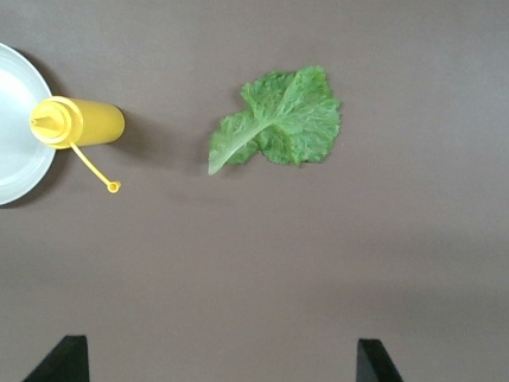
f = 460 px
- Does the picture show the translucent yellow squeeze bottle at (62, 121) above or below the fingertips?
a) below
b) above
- b)
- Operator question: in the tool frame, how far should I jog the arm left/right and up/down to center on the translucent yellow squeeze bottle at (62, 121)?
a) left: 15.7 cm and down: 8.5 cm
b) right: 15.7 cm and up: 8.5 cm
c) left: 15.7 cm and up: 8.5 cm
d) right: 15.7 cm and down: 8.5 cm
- c)
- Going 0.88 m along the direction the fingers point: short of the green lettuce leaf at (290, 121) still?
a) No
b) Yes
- a)
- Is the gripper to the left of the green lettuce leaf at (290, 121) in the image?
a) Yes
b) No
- a)
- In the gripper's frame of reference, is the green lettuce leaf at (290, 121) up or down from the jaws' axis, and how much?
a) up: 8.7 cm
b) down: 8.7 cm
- a)
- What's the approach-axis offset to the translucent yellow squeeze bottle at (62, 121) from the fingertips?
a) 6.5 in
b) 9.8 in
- b)
